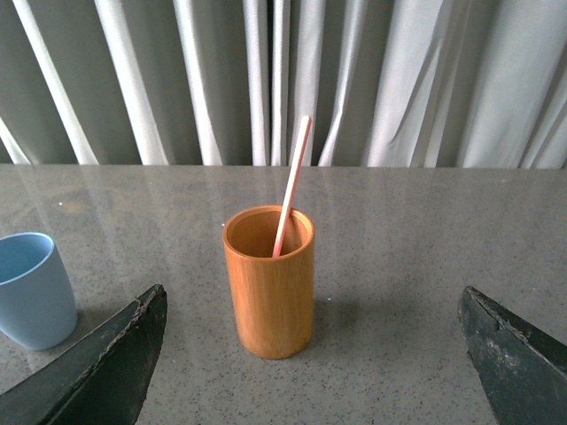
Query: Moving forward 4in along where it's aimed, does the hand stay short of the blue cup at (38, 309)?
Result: Yes.
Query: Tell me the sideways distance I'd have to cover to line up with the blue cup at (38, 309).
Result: Left 0.236m.
